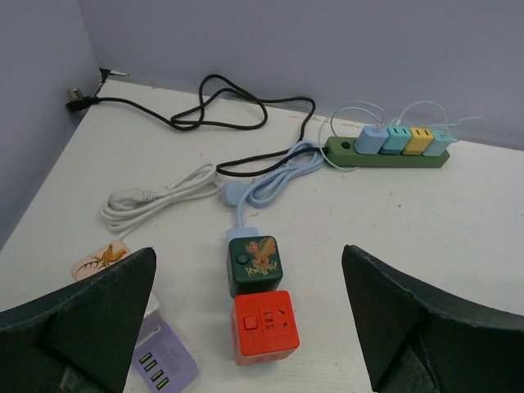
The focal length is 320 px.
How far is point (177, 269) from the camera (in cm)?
42.2
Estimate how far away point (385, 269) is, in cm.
11.0
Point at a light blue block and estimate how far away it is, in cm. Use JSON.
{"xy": [372, 138], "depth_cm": 53.4}
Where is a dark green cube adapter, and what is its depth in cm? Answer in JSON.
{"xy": [255, 272], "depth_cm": 34.6}
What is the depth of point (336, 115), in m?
0.680
